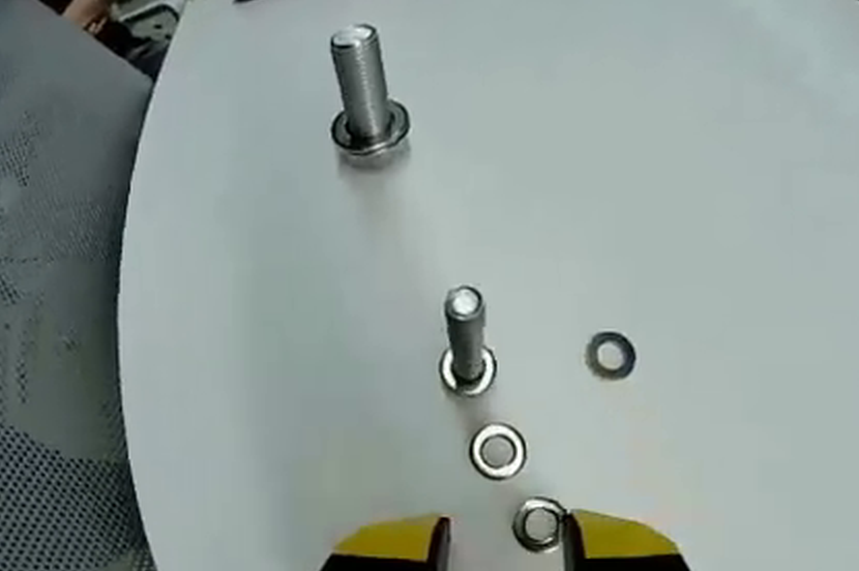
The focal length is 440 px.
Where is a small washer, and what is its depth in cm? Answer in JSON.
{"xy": [497, 431], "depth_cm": 14.8}
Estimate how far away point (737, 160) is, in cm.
20.7
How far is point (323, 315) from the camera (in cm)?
16.4
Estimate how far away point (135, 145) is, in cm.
22.9
